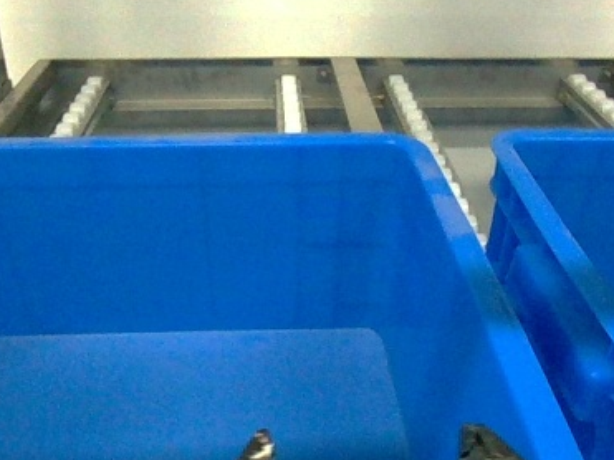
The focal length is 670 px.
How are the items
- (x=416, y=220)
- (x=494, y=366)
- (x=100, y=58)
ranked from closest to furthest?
(x=494, y=366), (x=416, y=220), (x=100, y=58)

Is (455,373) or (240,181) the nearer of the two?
(455,373)

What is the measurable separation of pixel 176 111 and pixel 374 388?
666 mm

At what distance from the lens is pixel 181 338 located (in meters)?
0.494

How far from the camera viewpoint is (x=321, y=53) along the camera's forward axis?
102.5cm

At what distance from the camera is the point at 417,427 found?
1.293 feet

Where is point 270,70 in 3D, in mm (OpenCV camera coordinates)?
(-53, -233, 1021)

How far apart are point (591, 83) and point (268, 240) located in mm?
745

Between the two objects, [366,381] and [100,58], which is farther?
[100,58]

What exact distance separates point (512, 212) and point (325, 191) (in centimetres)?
12.0

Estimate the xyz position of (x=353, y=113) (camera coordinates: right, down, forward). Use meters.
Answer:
(0.058, -0.143, 0.856)

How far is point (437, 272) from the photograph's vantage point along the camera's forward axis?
14.06 inches

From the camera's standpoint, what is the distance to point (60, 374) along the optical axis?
464mm

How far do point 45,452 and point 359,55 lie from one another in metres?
0.775

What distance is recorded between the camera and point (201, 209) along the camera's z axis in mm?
445

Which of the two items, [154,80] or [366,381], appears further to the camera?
[154,80]

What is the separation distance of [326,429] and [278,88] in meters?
0.656

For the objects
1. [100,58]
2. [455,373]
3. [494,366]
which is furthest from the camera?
[100,58]

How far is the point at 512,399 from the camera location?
247 mm

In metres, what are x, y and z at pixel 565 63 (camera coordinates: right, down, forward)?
(0.395, -0.253, 1.051)

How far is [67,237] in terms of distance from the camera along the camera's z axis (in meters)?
0.451

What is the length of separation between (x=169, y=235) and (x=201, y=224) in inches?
0.92

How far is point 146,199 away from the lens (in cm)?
44.0
